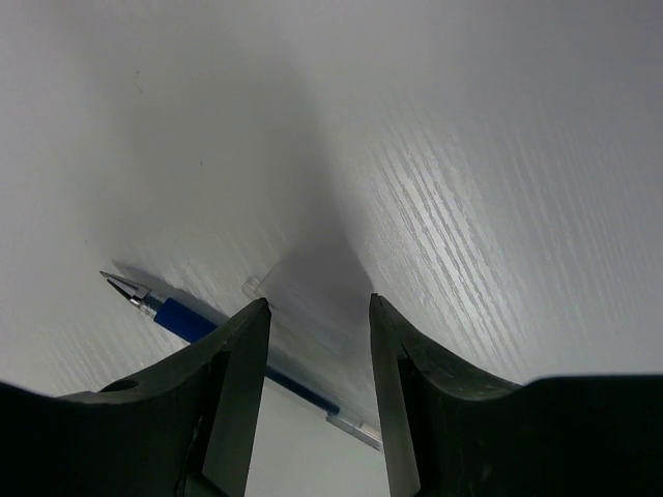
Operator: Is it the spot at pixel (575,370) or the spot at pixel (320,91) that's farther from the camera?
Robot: spot at pixel (575,370)
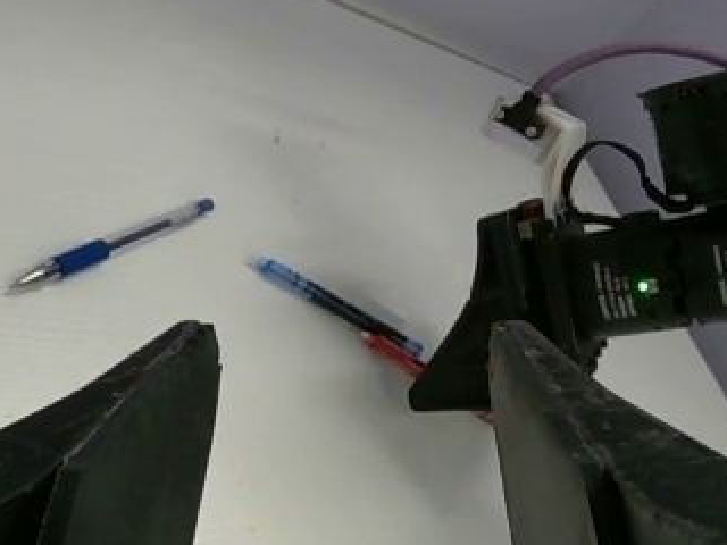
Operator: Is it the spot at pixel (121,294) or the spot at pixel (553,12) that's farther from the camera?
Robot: spot at pixel (553,12)
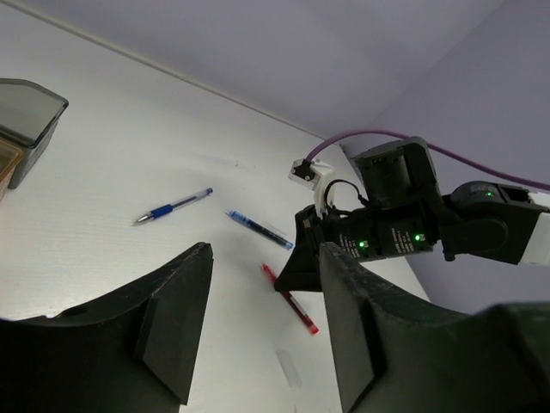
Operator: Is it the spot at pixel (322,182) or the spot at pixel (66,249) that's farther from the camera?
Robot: spot at pixel (322,182)
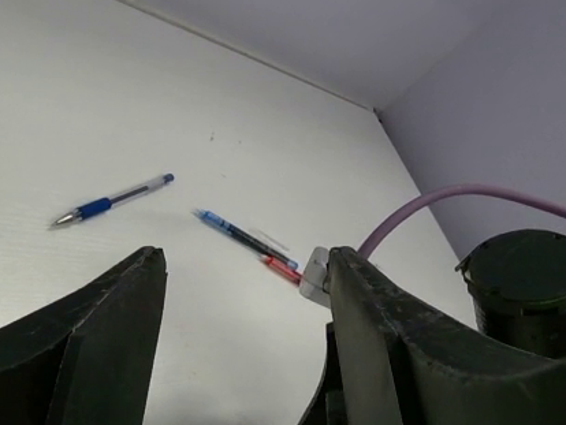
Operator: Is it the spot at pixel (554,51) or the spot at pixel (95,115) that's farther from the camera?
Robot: spot at pixel (554,51)
